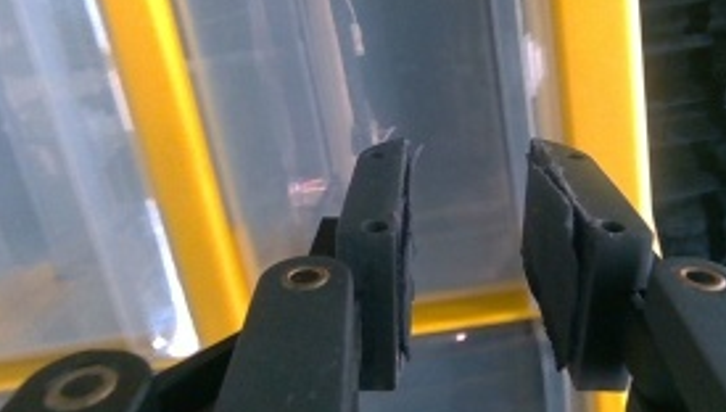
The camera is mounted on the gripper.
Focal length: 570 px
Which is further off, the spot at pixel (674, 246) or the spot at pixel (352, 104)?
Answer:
I'd go with the spot at pixel (674, 246).
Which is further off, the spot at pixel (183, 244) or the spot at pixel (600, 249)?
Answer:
I'd go with the spot at pixel (183, 244).
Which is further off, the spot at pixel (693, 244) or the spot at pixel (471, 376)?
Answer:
I'd go with the spot at pixel (693, 244).
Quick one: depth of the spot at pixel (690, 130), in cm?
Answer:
Looks like 184.1 centimetres.
